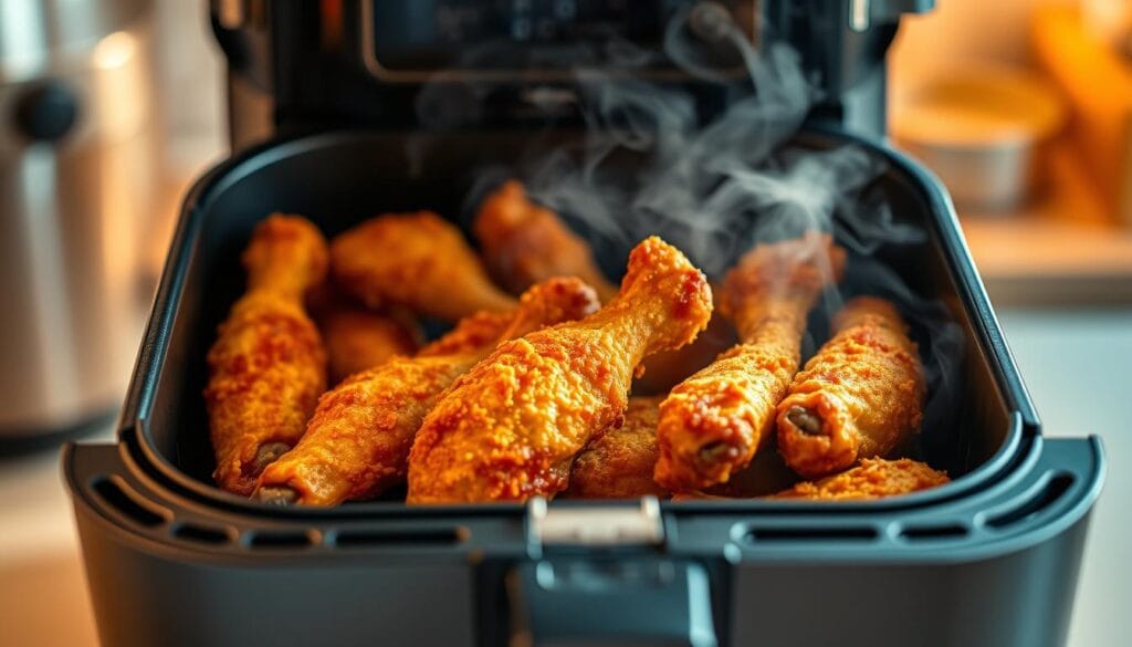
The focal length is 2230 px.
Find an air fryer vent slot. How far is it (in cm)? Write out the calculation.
Location: (399, 538)
Edges: (334, 540), (467, 535)
Apparent span = sqrt((467 - 334)^2 + (540 - 535)^2) = 133 px
True span: about 3.2 cm
Distance from the camera = focal length * true span / apparent span = 2230 * 3.2 / 133 = 53.7 cm
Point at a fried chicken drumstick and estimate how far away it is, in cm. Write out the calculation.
Location: (398, 407)
Edges: (260, 499), (578, 281)
Apparent span = sqrt((578 - 260)^2 + (499 - 281)^2) = 386 px
True span: about 10.8 cm
Distance from the camera = focal length * true span / apparent span = 2230 * 10.8 / 386 = 62.4 cm
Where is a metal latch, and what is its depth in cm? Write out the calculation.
Location: (596, 523)
Edges: (528, 524), (663, 524)
Apparent span = 663 - 528 = 135 px
True span: about 3.2 cm
Distance from the camera = focal length * true span / apparent span = 2230 * 3.2 / 135 = 52.9 cm
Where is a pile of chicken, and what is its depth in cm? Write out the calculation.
Location: (551, 368)
Edges: (210, 352), (924, 385)
Apparent span = sqrt((924 - 210)^2 + (385 - 352)^2) = 715 px
True span: about 20.3 cm
Distance from the camera = focal length * true span / apparent span = 2230 * 20.3 / 715 = 63.3 cm
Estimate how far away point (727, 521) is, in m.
0.53
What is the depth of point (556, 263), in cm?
75.0
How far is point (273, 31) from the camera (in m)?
0.76
